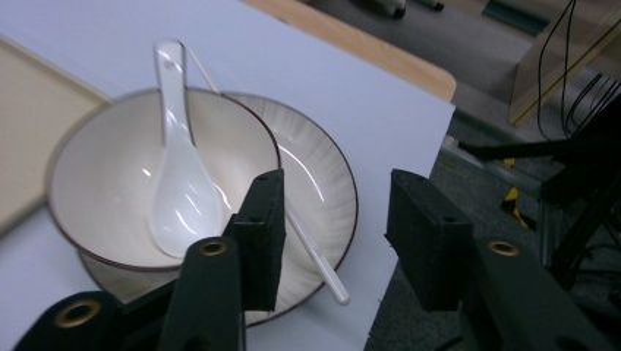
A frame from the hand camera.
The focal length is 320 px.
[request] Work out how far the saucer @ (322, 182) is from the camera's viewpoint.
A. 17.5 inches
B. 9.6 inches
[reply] B
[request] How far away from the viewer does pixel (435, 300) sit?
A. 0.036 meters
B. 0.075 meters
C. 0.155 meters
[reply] B
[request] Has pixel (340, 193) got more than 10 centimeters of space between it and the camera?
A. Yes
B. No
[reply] A
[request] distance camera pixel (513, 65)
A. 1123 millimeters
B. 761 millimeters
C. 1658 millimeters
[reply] C
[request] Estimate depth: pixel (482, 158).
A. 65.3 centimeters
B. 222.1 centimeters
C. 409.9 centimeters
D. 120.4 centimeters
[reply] D
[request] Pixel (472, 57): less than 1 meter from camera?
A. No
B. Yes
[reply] A
